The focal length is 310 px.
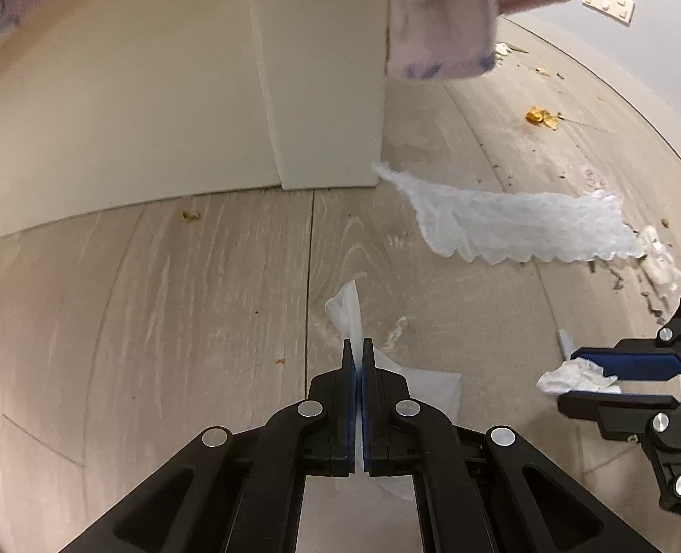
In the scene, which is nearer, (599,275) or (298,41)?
(298,41)

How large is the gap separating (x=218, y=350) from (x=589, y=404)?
201 millimetres

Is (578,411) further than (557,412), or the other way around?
(557,412)

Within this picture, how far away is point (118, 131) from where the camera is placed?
181 millimetres

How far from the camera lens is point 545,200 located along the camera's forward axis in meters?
0.225

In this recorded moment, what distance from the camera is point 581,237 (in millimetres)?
205

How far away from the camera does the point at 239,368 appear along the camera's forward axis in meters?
0.170

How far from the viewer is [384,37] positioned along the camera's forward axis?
136mm

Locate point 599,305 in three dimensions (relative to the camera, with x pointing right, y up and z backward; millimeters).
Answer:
(202, -24, -174)

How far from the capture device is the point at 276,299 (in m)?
0.193

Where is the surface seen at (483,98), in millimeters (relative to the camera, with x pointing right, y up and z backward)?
(201, 255, -346)

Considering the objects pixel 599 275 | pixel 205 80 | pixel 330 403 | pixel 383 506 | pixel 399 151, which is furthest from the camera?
pixel 399 151

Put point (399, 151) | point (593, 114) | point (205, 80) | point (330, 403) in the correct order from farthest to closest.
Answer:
point (593, 114) → point (399, 151) → point (205, 80) → point (330, 403)

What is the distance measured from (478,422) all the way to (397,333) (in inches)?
2.86

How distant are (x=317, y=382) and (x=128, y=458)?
0.525 ft

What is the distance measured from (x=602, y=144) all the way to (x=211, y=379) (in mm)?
556

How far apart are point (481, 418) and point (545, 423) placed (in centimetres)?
4.5

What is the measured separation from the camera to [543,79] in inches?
16.69

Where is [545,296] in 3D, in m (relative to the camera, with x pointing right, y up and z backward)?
(0.146, -0.015, -0.183)

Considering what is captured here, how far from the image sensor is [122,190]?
23.3 cm

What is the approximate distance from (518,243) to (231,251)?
216 mm

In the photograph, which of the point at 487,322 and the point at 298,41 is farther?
the point at 487,322

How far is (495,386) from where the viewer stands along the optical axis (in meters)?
0.155
